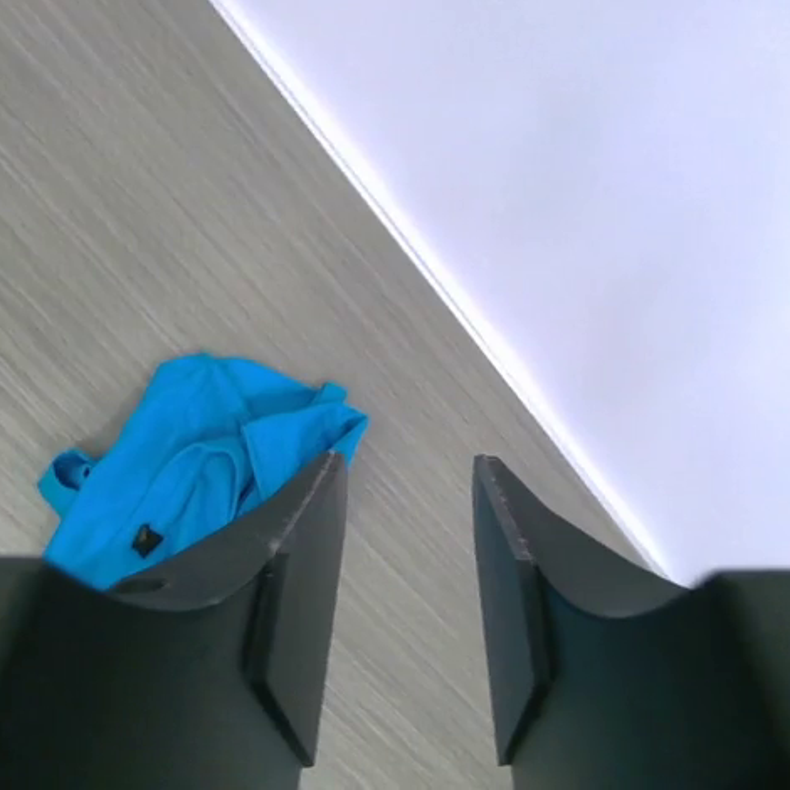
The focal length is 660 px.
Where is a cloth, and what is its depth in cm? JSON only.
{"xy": [222, 429], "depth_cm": 45.3}
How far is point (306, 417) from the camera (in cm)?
46.3
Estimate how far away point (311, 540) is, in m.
0.099
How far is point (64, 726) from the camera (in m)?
0.038
